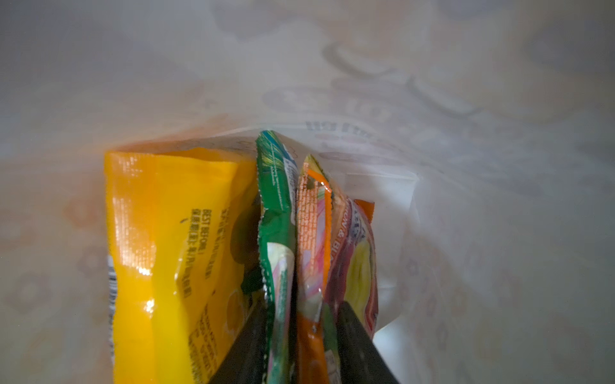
How far ahead of the fingertips is the yellow packet at [184, 205], measured along the gripper's pointing direction?
16 mm.
How far the fingers are from the green packet at [276, 167]?
(A) 61 mm (B) 37 mm
A
what's the in-plane offset to the yellow packet at [184, 205] from the tool tip's line
(A) 48 mm to the left, 42 mm down (B) 48 mm to the right, 42 mm down (C) 48 mm to the right, 42 mm up (D) 48 mm to the left, 42 mm up
D
